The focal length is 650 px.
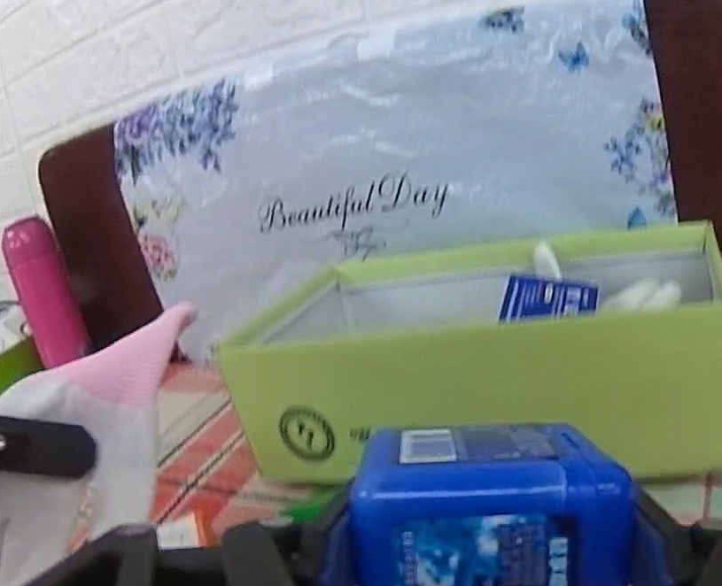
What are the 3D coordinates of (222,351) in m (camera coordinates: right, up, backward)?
(-0.079, -0.032, -0.369)

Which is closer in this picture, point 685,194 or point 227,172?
point 685,194

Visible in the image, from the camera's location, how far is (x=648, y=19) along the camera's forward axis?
357 millimetres

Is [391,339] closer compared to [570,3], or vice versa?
[391,339]

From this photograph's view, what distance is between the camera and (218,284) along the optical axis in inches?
23.79

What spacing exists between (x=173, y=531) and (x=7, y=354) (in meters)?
0.430

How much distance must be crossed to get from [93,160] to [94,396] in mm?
466

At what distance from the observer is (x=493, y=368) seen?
0.303m

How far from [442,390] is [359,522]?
0.217 m

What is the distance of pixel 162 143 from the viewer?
1.880 ft

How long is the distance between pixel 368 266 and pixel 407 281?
0.034 m

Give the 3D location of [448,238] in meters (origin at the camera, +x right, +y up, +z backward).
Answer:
(0.063, 0.040, -0.478)

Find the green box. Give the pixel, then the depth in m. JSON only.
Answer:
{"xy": [491, 371], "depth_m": 0.304}

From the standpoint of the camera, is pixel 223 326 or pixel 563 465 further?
pixel 223 326

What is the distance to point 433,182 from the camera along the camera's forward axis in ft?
1.528

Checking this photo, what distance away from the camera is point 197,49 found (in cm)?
54.7

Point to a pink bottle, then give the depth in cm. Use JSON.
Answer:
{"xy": [43, 287], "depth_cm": 65.8}

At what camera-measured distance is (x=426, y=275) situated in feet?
1.550

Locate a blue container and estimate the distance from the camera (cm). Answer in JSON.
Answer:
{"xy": [486, 557], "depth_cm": 10.1}

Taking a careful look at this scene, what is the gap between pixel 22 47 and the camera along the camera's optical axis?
65.8 centimetres
